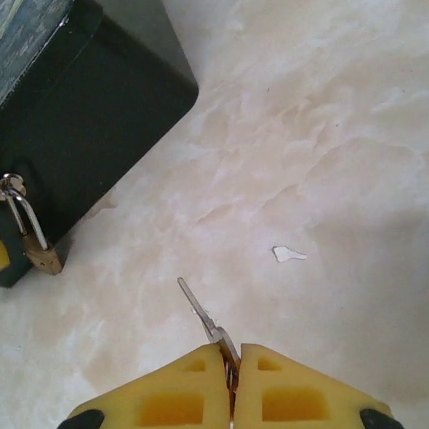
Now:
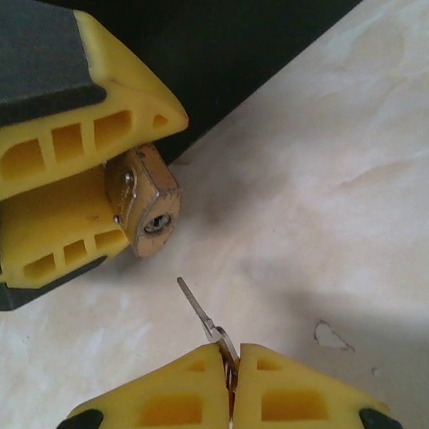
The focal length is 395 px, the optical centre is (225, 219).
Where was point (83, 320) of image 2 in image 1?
[59, 325]
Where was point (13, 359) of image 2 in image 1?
[11, 364]
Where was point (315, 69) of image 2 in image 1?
[184, 140]
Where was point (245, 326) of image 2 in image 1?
[158, 309]
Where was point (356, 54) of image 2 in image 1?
[205, 132]
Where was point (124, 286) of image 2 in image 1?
[84, 297]
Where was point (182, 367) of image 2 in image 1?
on the gripper
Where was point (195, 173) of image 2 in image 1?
[120, 214]
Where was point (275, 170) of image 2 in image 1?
[166, 211]
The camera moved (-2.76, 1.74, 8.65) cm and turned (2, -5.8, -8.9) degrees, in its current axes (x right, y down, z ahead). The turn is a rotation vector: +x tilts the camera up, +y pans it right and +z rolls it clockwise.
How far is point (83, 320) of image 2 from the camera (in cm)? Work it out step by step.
In image 1: (59, 325)
Lens distortion: small
Without the rotation = (59, 325) rotated by (-2, 5.8, 8.9) degrees = (88, 312)
Disparity in y = 312 − 320 = -8 px, too small to triangulate
Estimated depth ≈ 18.4 cm
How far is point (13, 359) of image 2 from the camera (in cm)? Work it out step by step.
In image 1: (11, 364)
Lens distortion: small
Without the rotation = (11, 364) rotated by (-2, 5.8, 8.9) degrees = (38, 341)
Disparity in x = 38 − 13 = 25 px
Pixels from centre = 38 − 225 = -187 px
Depth = (focal length × move right − pixels from centre × move ahead) ÷ disparity = (395 × (-2.76) − (-187) × 8.65) ÷ 25 = (-1090.2 − (-1617.55)) ÷ 25 = 527.35 ÷ 25 = 21.1 cm
